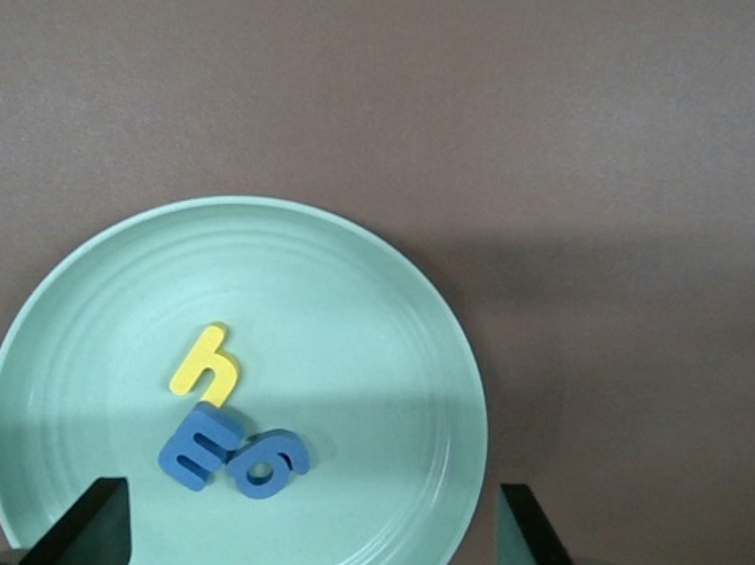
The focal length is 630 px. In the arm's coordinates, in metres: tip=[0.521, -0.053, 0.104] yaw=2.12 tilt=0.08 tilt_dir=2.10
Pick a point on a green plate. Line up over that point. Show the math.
Green plate: pixel (354, 352)
Going straight down, the gripper lands at: (310, 399)
Gap right in the image: about 0.019 m
Gap up in the image: about 0.020 m
Image right, in the arm's axes = (cos(yaw), sin(yaw)) = (cos(2.12), sin(2.12)) = (-0.522, 0.853)
Image up, in the arm's axes = (-sin(yaw), cos(yaw)) = (-0.853, -0.522)
Move = gap right * image right + gap up * image up = 0.019 * (-0.522, 0.853) + 0.020 * (-0.853, -0.522) = (-0.027, 0.006) m
New position = tip + move = (0.521, -0.053) + (-0.027, 0.006) = (0.494, -0.047) m
Distance to move = sqrt((-0.027)^2 + 0.006^2) = 0.028 m
Lined up before the move (within 0.02 m)? 0.028 >= 0.02, so no
